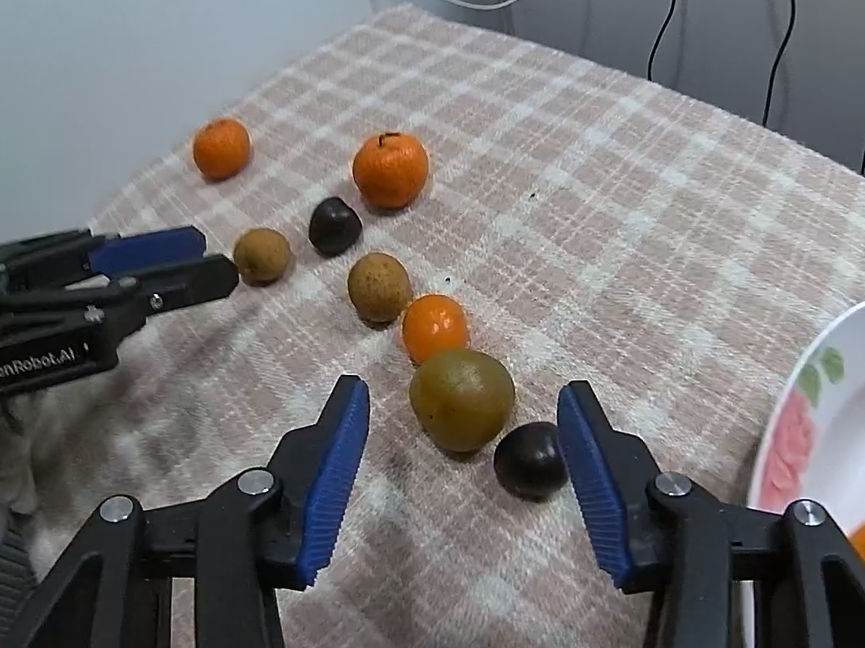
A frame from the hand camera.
Q1. Could you tell me the width of the olive-green fruit near column 461, row 390? A rough figure will do.
A1. 0.03 m

Q2. Can you measure the white floral plate near column 853, row 436 to the olive-green fruit near column 461, row 390? A rough figure will do.
A2. 0.14 m

Q3. What's the depth of the white floral plate near column 853, row 436 in this frame? A rough figure will do.
A3. 0.12 m

Q4. How far does the camera sit from the olive-green fruit near column 461, row 390? A rough figure will do.
A4. 0.14 m

